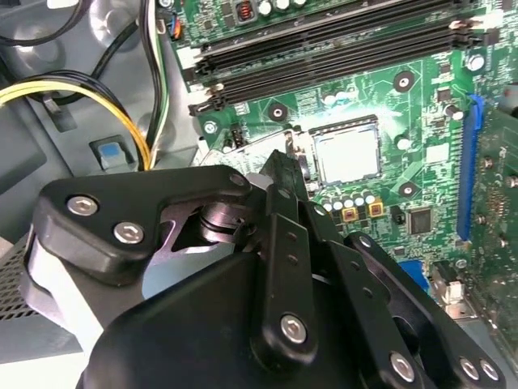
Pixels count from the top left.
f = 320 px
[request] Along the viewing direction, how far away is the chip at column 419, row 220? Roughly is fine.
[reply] About 0.23 metres.
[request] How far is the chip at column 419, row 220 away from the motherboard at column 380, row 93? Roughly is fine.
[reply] About 0.10 metres.
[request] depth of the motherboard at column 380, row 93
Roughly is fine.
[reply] About 0.19 metres.
